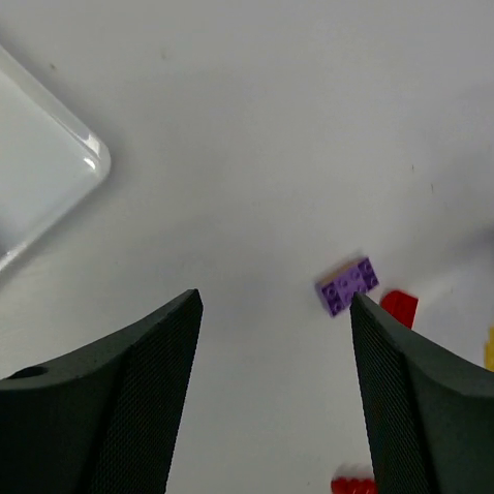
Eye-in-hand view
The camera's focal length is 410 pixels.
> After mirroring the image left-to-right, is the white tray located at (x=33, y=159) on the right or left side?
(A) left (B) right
B
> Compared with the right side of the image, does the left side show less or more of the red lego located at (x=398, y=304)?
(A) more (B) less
B
